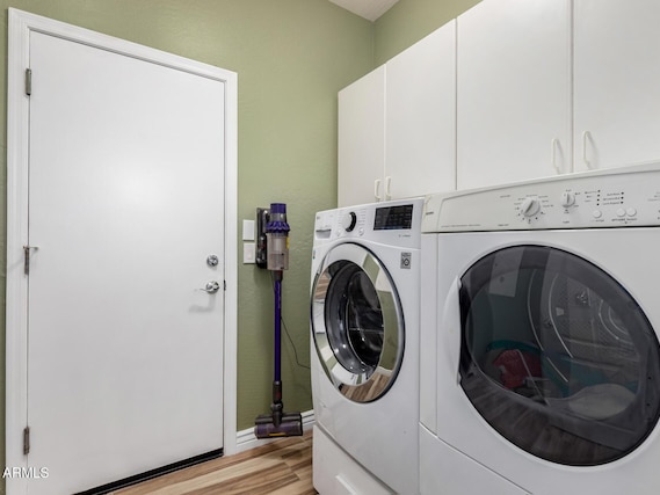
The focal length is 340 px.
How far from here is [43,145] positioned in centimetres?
145

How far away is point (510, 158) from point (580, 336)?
0.70 m

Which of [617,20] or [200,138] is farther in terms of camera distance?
[200,138]

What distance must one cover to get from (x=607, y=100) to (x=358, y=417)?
1.30 m

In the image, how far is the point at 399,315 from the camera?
1106mm

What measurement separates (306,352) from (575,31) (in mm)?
1991

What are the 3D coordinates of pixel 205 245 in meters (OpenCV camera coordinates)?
(-0.66, -0.01, 1.82)

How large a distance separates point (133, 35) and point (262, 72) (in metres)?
0.65

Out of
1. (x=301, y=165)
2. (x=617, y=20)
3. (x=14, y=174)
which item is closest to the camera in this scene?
(x=617, y=20)

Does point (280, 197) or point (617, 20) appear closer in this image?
point (617, 20)

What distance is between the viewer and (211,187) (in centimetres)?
183

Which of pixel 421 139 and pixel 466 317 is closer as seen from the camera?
pixel 466 317

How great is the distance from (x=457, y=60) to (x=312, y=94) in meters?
1.04

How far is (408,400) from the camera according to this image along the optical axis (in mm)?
1077

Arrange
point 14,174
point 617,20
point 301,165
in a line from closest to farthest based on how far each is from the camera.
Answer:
1. point 617,20
2. point 14,174
3. point 301,165

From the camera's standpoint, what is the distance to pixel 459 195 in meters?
0.96

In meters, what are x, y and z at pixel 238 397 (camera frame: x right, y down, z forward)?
(-0.52, 0.85, 1.93)

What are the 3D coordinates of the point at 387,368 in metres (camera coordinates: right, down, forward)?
(0.20, 0.41, 1.15)

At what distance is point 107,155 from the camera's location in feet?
5.17

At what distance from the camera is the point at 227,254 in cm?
187

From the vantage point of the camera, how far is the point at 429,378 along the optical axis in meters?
1.01

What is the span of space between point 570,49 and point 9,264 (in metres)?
2.18

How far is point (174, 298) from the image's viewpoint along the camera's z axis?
5.71ft
